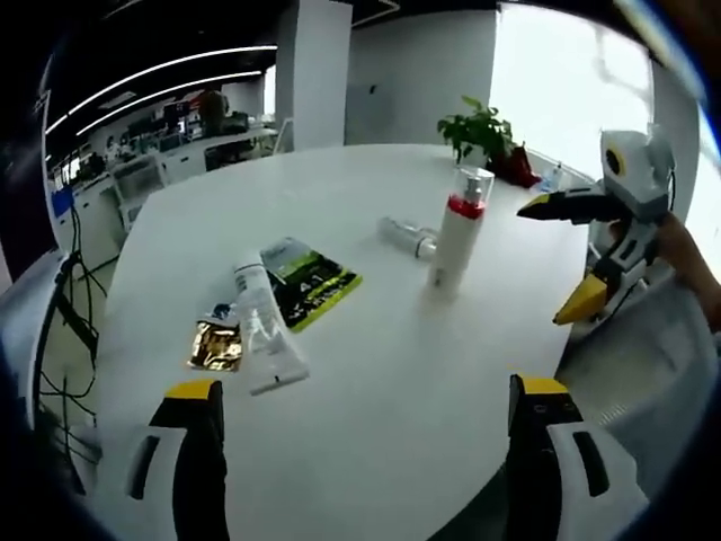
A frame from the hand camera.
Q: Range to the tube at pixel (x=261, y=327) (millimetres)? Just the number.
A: 226
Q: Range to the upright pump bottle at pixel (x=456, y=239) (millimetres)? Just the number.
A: 248
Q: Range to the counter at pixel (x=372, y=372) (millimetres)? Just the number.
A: 218
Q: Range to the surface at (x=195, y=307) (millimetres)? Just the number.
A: 257
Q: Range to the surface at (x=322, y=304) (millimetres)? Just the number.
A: 282
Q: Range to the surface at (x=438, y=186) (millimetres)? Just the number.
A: 689
